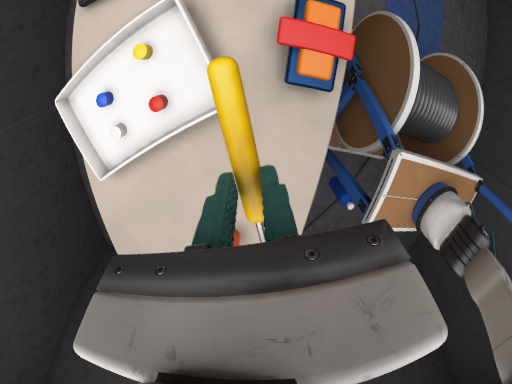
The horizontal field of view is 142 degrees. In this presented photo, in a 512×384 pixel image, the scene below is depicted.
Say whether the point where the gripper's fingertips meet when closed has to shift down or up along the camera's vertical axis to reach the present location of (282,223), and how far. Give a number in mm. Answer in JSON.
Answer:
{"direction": "down", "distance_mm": 22}

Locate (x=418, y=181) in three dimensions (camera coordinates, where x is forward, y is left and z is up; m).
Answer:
(0.433, -0.436, 0.028)

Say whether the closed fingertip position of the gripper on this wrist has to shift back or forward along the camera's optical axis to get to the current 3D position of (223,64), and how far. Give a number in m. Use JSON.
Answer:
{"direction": "back", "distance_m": 0.049}

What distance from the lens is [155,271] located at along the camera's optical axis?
6.2 cm

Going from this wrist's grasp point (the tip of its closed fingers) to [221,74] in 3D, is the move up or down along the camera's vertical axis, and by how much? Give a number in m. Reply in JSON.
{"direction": "up", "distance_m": 0.060}

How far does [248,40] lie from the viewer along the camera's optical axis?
0.995ft

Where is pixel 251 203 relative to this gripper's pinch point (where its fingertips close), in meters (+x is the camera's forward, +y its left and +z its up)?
(0.004, -0.002, -0.017)

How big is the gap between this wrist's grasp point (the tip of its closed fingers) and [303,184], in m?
0.338

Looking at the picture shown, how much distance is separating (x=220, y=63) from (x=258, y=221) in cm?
12.0

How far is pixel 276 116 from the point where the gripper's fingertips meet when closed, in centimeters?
27.5

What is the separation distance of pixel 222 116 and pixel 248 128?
0.061ft

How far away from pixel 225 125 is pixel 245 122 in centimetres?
1.3

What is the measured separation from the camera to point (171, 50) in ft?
0.987

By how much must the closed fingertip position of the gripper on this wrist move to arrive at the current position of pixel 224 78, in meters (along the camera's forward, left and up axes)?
(-0.045, 0.013, 0.058)

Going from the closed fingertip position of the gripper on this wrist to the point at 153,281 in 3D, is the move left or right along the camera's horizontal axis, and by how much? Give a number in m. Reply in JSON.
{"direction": "left", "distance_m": 0.029}

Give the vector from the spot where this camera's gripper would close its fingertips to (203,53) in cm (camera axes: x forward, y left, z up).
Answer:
(12.2, 8.0, 21.6)

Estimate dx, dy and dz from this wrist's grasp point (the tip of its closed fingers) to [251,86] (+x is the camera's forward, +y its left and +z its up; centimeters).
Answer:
(20.0, 0.3, 18.9)

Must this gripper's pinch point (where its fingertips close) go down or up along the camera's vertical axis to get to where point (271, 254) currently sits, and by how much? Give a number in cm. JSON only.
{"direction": "down", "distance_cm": 2.8}

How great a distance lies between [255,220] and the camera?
0.543 ft

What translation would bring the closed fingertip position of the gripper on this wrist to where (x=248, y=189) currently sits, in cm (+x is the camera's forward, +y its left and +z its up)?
(-0.3, 0.0, -0.7)
